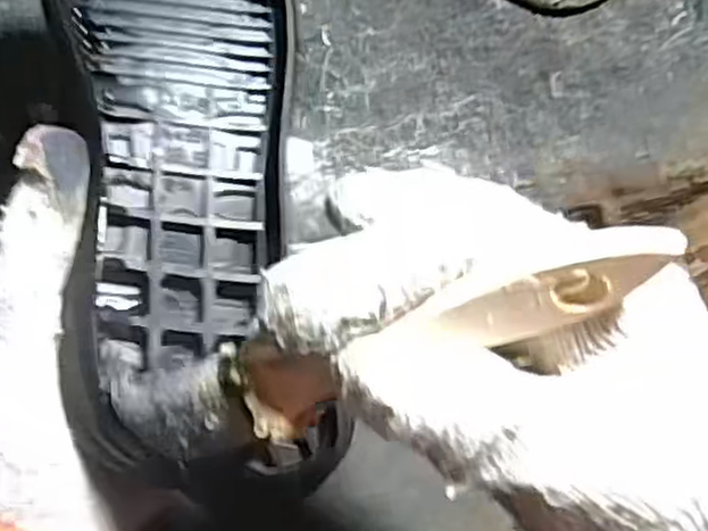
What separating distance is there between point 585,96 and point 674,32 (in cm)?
7.4

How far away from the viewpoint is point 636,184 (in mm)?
485

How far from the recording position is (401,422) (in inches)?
7.90

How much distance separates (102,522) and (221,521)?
17.1 cm

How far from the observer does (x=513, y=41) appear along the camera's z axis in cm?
50.3

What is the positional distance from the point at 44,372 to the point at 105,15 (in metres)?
0.139

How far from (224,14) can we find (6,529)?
0.203 metres

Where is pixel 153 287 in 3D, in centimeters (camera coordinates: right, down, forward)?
(-6.9, 0.7, 27.0)

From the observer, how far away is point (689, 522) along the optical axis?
210 mm

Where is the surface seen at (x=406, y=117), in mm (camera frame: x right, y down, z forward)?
(27, -85, 474)

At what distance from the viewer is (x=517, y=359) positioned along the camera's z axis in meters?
0.216

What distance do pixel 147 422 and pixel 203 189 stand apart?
9.4cm

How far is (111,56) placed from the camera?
0.290 metres

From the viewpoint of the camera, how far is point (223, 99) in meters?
0.301

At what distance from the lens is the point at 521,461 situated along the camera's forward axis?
202mm

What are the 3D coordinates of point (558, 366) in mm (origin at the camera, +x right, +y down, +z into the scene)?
(47, 24, 215)

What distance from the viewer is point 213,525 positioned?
41.8 cm

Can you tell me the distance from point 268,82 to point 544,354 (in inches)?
6.06
